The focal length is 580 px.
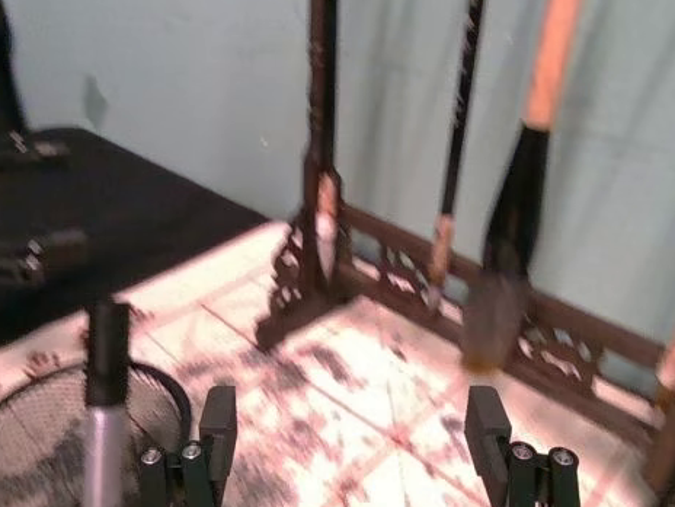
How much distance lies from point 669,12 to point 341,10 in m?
0.23

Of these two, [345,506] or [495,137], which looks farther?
[495,137]

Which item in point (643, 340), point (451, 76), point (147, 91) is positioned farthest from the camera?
point (147, 91)

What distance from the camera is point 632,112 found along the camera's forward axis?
13.04 inches

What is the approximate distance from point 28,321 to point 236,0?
1.068ft

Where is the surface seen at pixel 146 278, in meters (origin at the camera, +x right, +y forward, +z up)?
(-0.161, 0.482, -0.021)

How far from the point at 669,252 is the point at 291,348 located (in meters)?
0.25

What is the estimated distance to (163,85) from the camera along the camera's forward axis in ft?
2.09

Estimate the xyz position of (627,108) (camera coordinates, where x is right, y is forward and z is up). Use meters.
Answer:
(0.169, 0.332, 0.085)

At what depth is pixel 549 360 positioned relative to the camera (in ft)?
1.02

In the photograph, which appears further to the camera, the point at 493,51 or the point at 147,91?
the point at 147,91

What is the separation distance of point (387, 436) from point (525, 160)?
0.19m

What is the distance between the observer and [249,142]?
57.4 cm

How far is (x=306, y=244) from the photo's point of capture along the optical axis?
389 mm

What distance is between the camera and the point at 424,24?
0.40 meters

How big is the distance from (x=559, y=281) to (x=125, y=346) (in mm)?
294

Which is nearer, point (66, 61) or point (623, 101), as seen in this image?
point (623, 101)

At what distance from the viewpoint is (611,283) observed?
381mm

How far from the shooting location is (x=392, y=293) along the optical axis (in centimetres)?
36.9

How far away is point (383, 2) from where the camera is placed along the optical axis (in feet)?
1.34

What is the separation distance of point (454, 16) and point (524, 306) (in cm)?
20.9

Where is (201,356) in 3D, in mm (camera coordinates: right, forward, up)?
(-96, 405, -72)

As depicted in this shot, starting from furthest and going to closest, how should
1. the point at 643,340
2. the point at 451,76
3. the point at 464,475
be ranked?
the point at 451,76, the point at 464,475, the point at 643,340
